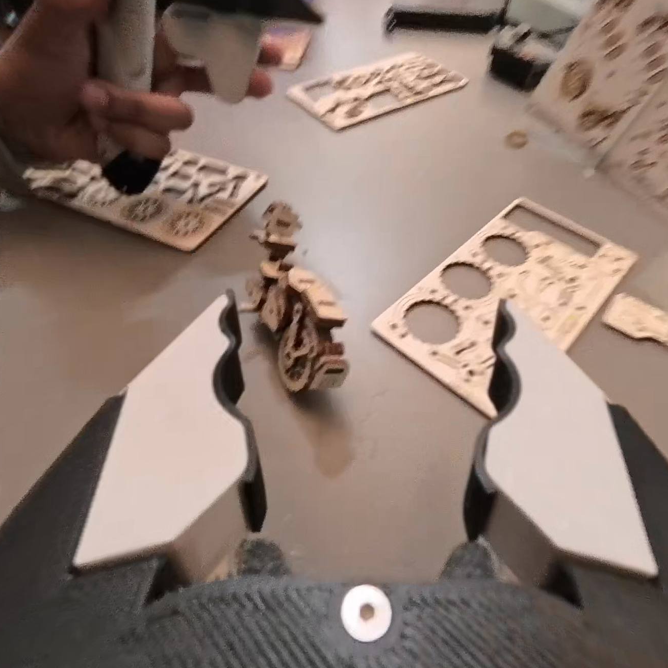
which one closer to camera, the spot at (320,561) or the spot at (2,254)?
The spot at (320,561).
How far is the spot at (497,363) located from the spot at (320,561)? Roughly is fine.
About 0.12 m.
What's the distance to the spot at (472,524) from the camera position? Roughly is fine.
About 0.08 m.
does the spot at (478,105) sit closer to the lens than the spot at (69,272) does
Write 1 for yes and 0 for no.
0
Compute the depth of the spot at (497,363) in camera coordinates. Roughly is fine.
About 0.10 m.
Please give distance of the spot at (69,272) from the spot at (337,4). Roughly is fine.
About 0.54 m.
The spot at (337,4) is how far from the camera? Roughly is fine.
About 0.57 m.
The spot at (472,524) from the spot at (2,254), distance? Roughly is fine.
About 0.33 m.
